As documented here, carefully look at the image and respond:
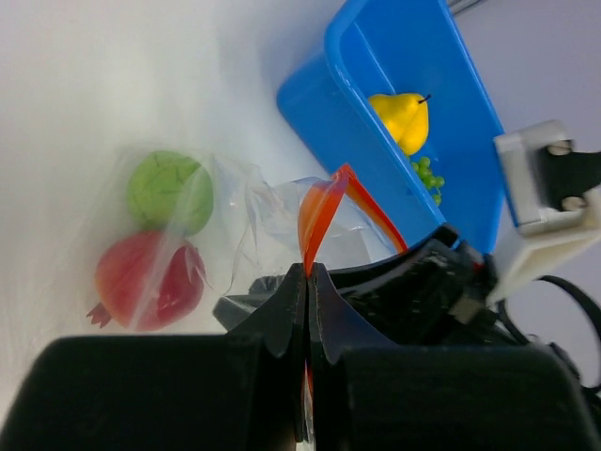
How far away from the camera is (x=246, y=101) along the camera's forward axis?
412 mm

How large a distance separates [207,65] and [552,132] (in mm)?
343

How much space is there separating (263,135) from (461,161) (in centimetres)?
42.3

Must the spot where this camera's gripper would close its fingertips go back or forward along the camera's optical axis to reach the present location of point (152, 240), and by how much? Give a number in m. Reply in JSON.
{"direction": "forward", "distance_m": 0.121}

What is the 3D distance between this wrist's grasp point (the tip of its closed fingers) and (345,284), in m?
0.05

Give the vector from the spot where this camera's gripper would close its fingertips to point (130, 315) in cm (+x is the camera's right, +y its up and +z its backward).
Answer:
(-12.1, -4.2, -10.1)

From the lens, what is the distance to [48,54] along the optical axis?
283 millimetres

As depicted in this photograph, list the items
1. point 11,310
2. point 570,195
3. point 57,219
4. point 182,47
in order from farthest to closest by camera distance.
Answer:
1. point 182,47
2. point 57,219
3. point 11,310
4. point 570,195

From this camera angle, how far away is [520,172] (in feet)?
0.46

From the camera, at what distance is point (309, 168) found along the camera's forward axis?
0.47 metres

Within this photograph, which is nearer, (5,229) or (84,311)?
(5,229)

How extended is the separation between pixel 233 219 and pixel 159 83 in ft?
0.48

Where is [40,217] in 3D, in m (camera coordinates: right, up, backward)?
(-0.194, 0.006, -0.266)

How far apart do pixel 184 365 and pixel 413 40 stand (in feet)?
2.08

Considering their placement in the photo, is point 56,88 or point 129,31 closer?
point 56,88

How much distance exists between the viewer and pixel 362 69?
577 millimetres

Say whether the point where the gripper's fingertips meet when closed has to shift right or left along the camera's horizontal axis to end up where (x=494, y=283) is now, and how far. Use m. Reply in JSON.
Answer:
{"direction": "right", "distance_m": 0.080}

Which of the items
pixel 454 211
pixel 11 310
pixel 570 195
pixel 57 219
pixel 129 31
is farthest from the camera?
pixel 454 211

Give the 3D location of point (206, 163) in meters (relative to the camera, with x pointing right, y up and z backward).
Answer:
(-0.099, 0.063, -0.365)

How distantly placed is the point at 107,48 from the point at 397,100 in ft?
1.17

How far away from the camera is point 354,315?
0.308ft

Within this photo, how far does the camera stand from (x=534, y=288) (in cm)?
65.4

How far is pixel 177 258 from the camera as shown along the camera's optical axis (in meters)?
0.28

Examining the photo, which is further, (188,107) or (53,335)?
(188,107)

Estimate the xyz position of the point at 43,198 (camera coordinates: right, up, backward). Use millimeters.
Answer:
(-194, 20, -269)

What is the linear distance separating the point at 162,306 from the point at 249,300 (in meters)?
0.11

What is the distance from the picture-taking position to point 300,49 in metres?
0.48
